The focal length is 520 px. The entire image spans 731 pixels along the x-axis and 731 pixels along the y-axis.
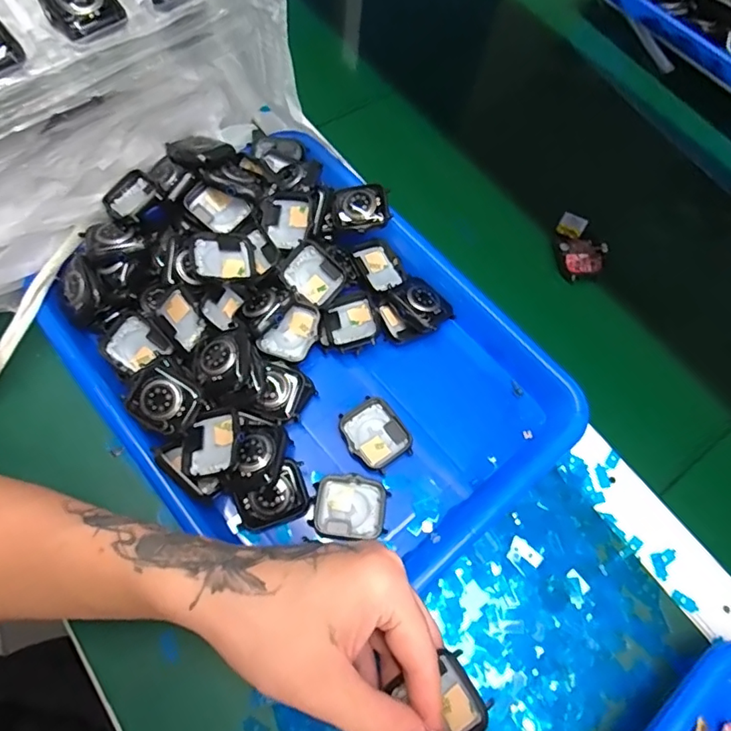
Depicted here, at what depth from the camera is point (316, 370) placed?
14.58 inches

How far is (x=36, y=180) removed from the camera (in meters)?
0.343

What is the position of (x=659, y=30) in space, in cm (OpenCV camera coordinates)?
(30.0, -34.1, 52.8)

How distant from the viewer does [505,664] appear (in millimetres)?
305

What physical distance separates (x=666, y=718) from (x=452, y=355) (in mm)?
242

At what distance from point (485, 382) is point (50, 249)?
12.66 inches

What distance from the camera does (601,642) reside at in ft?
1.029

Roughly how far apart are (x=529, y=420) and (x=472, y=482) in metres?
0.062

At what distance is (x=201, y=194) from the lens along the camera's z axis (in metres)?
0.376

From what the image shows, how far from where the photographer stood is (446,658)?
0.799ft

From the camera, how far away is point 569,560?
329mm

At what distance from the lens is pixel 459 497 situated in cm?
33.8

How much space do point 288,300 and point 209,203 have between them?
0.102 m

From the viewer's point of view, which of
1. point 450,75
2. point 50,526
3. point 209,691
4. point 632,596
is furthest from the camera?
point 450,75

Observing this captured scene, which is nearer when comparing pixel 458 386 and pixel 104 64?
pixel 104 64

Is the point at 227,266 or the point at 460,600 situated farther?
the point at 227,266

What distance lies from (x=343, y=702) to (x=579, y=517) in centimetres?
20.1

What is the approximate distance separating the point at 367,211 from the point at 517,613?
0.287m

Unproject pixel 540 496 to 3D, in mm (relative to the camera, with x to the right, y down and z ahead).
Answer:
(116, 87, 343)

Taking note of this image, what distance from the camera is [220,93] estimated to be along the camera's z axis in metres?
0.387

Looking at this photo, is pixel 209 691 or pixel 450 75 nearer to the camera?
pixel 209 691

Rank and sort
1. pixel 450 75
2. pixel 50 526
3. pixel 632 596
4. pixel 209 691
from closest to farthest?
pixel 50 526 → pixel 209 691 → pixel 632 596 → pixel 450 75

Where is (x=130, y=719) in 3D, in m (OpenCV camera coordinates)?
(-0.129, 0.194, 0.284)
